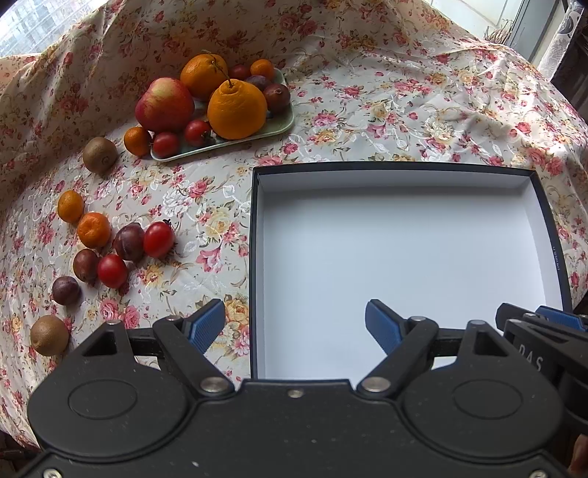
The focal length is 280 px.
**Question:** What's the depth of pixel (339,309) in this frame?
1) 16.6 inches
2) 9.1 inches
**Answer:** 2

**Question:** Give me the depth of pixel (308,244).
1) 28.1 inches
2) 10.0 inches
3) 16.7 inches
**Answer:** 2

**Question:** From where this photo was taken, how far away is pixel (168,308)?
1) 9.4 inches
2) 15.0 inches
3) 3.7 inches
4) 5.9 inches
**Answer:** 1

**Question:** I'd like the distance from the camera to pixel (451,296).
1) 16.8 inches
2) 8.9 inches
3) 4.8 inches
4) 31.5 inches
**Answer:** 2

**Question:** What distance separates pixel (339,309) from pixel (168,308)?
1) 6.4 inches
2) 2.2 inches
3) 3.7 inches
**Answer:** 1

